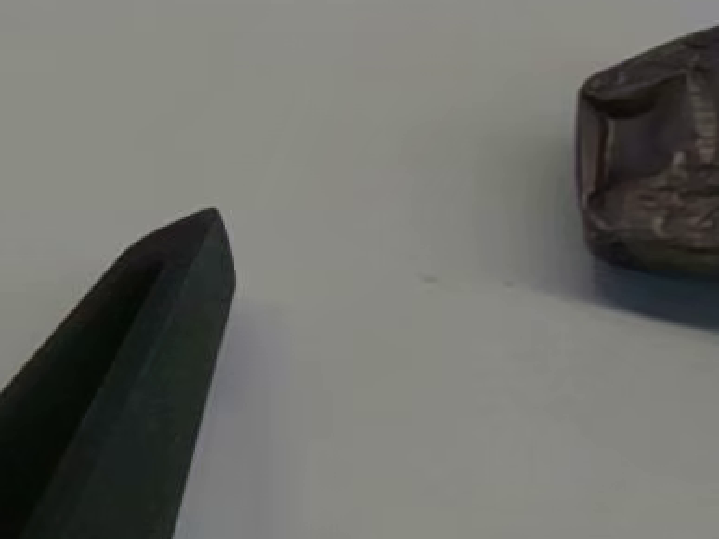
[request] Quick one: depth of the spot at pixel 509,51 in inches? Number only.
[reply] 6.1
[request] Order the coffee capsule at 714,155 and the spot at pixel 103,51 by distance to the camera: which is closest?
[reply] coffee capsule at 714,155
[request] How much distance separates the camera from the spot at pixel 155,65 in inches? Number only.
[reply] 6.3
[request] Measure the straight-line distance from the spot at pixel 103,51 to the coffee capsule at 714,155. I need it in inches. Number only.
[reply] 3.2
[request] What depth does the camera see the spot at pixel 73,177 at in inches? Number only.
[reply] 6.1
